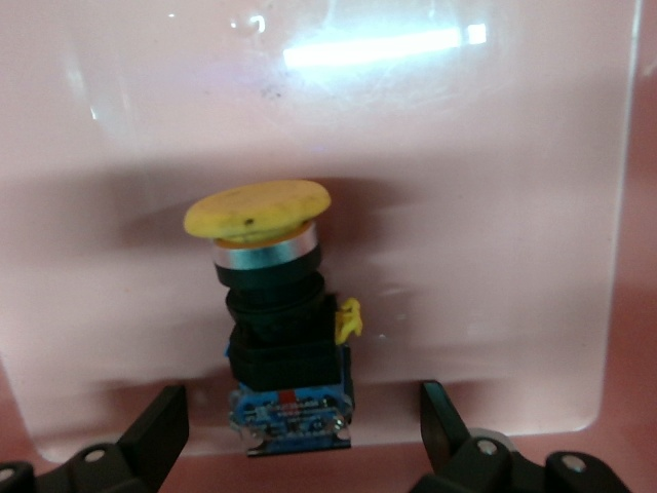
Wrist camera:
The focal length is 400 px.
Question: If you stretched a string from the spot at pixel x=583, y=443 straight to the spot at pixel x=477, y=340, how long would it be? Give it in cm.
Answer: about 5.8 centimeters

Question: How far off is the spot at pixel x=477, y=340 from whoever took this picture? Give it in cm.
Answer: about 14.4 centimeters

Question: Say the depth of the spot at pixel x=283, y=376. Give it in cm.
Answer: about 11.3 centimeters

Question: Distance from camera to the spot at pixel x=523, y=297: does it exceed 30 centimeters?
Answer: nope

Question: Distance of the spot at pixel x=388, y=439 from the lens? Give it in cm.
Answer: about 15.8 centimeters

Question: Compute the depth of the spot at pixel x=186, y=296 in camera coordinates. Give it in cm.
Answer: about 14.2 centimeters

